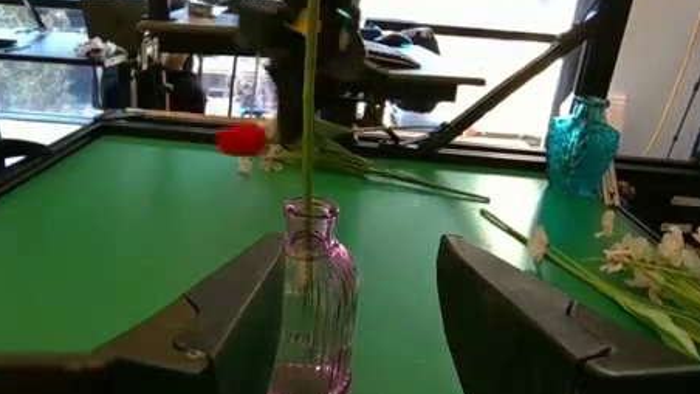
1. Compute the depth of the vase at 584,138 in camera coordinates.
66.8 centimeters.
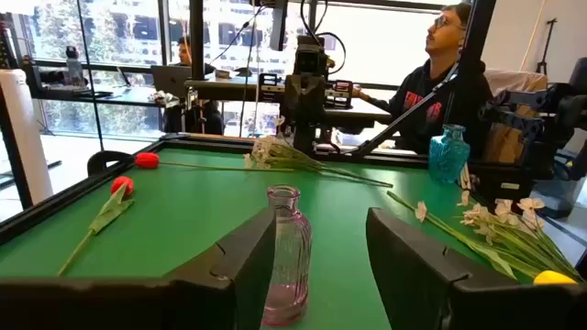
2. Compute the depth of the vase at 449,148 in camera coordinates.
67.4 centimeters.
